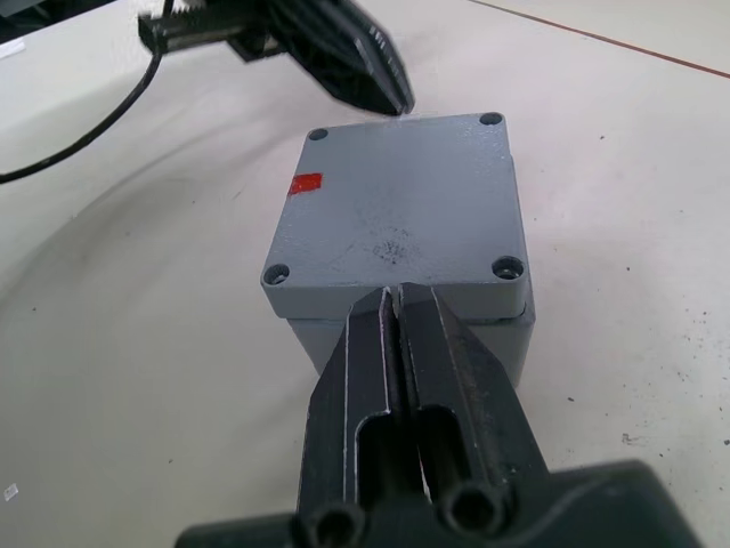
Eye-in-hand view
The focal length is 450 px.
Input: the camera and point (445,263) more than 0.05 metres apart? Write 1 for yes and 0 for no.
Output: 1
